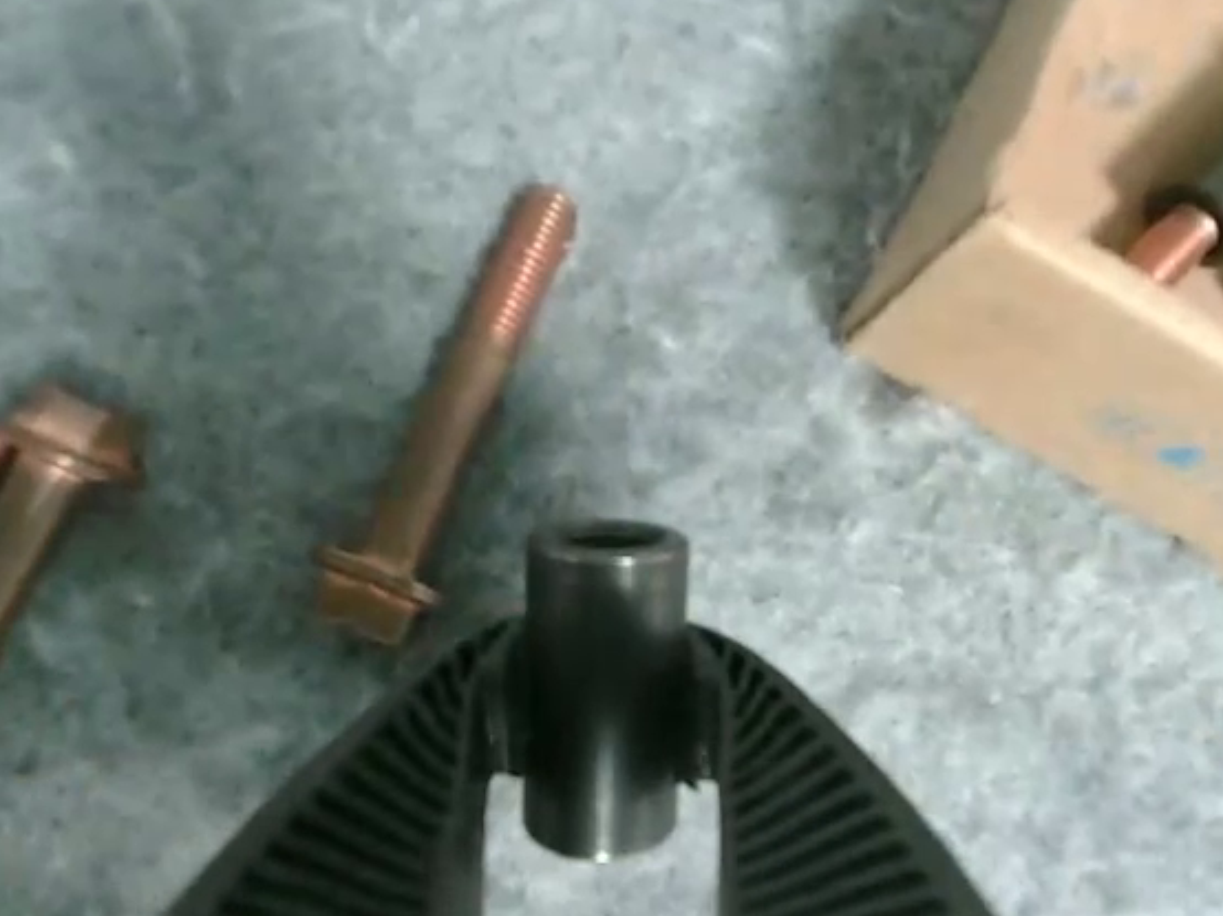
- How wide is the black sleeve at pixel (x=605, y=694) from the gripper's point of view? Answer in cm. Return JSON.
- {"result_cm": 2.1}
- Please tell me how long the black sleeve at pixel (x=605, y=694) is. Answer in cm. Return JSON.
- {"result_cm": 3.8}
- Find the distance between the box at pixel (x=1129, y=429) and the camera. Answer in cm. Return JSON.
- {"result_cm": 13.9}
